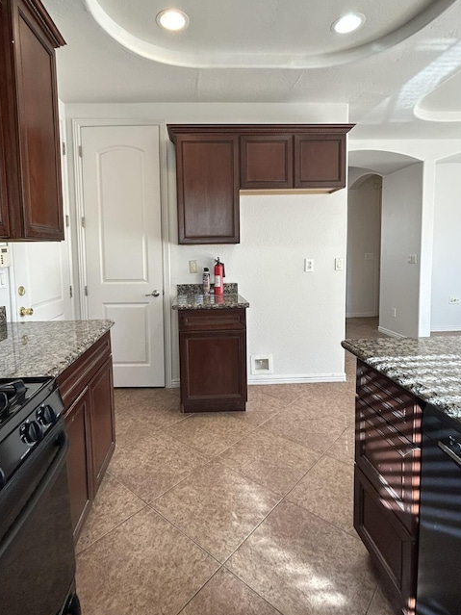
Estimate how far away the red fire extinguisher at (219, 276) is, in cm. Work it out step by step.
Endpoints: (219, 258), (219, 296)
Real span ≈ 32.8 cm
Span in pixels = 296 - 258 = 38 px
Focal length ≈ 330 px
Depth = focal length * real span / span in pixels = 330 * 32.8 / 38 = 284.8 cm
